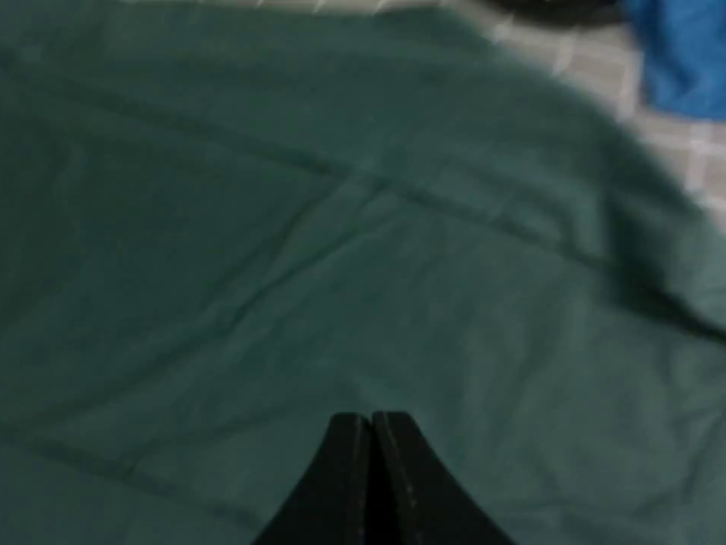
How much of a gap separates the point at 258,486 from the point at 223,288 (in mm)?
124

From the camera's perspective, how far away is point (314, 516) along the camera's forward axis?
8.1 centimetres

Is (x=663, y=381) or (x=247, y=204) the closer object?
(x=663, y=381)

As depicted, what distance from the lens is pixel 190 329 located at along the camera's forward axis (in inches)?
16.01

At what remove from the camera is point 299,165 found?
0.469 m

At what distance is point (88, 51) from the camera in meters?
0.544

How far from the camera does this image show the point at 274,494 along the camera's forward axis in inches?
13.96

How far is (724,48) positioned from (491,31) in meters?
0.162

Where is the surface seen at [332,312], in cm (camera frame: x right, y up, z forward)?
(-1.8, -2.4, 40.9)

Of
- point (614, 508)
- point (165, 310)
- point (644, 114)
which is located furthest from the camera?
point (644, 114)

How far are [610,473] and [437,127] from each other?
9.85 inches

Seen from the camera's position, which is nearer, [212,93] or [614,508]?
[614,508]

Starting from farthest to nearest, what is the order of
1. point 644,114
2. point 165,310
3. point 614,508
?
point 644,114 → point 165,310 → point 614,508

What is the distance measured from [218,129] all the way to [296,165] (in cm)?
6.8

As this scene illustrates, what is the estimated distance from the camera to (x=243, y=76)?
20.23 inches

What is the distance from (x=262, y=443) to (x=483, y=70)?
0.316m

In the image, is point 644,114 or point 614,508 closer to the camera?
point 614,508

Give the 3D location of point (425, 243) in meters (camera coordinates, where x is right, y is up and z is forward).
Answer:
(0.039, 0.018, 0.433)

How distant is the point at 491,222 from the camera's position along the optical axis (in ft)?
1.435

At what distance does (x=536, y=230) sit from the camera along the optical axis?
43.1cm

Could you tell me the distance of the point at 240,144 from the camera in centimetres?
48.1

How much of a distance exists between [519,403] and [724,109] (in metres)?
0.263

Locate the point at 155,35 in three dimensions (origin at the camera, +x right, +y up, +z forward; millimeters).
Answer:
(-167, 190, 553)
